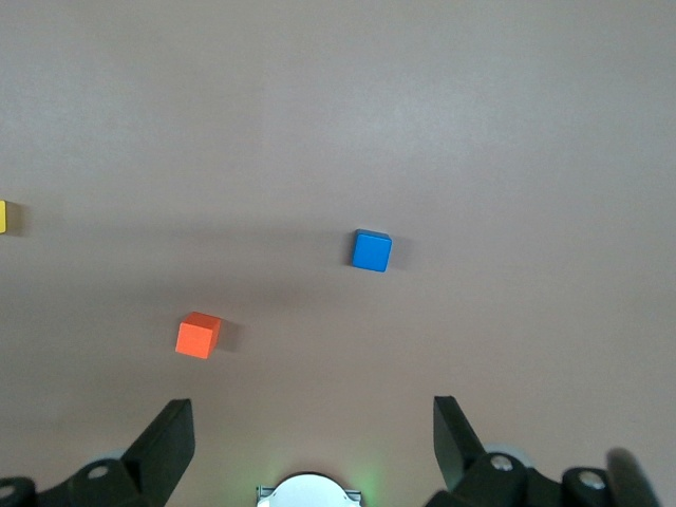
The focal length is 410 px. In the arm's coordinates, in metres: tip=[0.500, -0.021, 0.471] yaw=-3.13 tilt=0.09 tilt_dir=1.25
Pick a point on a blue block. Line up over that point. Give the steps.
Blue block: at (372, 245)
Spot straight below the gripper: (339, 231)
Gap right in the image ≈ 0.048 m
Gap up in the image ≈ -0.014 m
Image right, in the arm's axes = (cos(yaw), sin(yaw)) = (cos(-3.13), sin(-3.13)) = (-1.000, -0.012)
Image up, in the arm's axes = (-sin(yaw), cos(yaw)) = (0.012, -1.000)
Move = gap right × image right + gap up × image up = 0.048 × (-1.000, -0.012) + (-0.014) × (0.012, -1.000) = (-0.048, 0.013) m
New position = tip + move = (0.500, -0.021) + (-0.048, 0.013) = (0.452, -0.008) m
Distance to move = √((-0.048)² + 0.013²) = 0.050 m
Already lined up (within 0.02 m)? 0.050 ≥ 0.02, so no
